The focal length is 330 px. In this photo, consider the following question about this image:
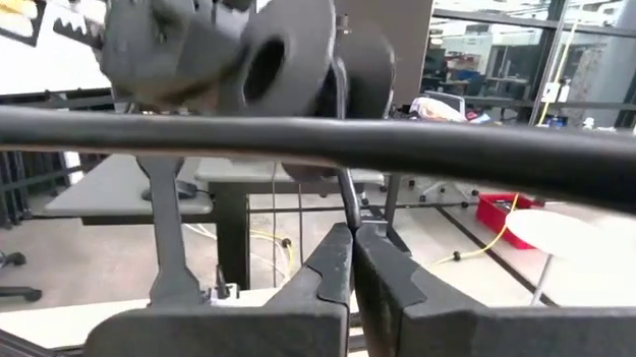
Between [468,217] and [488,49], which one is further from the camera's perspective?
[488,49]

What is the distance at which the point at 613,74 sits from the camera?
3736 mm

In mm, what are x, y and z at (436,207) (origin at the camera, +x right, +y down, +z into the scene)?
(1098, 274, 3031)

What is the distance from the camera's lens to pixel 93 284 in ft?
5.773

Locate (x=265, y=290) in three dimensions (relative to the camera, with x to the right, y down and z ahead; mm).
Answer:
(-116, 246, 719)

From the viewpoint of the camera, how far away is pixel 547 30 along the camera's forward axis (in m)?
3.446

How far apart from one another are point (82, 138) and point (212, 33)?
0.369ft

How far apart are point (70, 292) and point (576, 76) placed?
501.8cm

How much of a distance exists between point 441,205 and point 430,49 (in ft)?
5.441

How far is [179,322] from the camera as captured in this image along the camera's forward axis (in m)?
0.035

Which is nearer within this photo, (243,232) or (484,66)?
(243,232)

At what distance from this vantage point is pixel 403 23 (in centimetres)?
311.2

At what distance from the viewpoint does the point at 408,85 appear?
3.336m

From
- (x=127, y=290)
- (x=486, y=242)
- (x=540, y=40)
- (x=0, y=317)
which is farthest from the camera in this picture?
(x=540, y=40)

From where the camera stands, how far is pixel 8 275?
5.846 feet

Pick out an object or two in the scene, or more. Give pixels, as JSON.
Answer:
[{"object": "thin cord", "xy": [350, 204]}, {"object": "reel", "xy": [286, 58]}]

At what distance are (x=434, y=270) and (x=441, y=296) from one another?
89.47 inches

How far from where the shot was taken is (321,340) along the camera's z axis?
0.035 m
